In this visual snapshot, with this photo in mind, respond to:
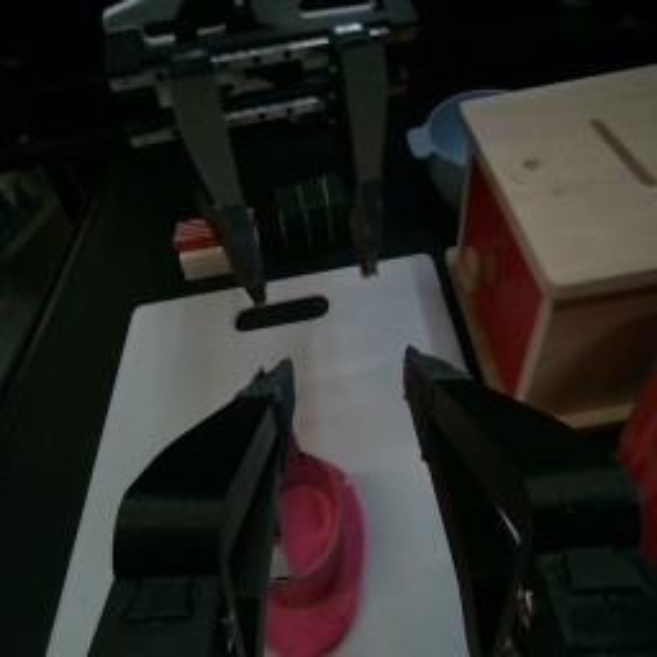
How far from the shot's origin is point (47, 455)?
12.15 inches

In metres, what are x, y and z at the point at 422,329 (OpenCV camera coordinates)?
(0.078, 0.000, 0.327)

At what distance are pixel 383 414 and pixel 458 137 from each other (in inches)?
10.86

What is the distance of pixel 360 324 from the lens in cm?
34.1

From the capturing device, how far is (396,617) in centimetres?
21.6

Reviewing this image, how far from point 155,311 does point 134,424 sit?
9.9 cm

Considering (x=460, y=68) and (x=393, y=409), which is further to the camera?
(x=460, y=68)

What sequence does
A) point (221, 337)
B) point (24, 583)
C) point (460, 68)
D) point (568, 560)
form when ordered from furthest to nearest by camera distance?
point (460, 68), point (221, 337), point (24, 583), point (568, 560)

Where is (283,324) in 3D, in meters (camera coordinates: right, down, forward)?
(-0.037, -0.003, 0.355)

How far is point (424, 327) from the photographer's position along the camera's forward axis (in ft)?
1.08

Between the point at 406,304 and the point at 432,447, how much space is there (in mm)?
231

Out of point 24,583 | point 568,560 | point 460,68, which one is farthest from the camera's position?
point 460,68

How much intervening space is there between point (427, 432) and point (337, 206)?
0.29 metres

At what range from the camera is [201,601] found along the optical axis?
68mm

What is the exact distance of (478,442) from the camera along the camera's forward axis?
0.09m

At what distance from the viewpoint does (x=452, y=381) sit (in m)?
0.11

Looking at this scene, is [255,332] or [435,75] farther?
[435,75]

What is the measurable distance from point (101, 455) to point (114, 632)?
0.27 metres

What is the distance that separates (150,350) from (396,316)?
21.7 cm

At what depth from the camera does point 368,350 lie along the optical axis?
32.2cm

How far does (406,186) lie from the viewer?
458 millimetres

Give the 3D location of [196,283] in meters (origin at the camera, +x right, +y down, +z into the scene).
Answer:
(-0.129, -0.034, 0.398)
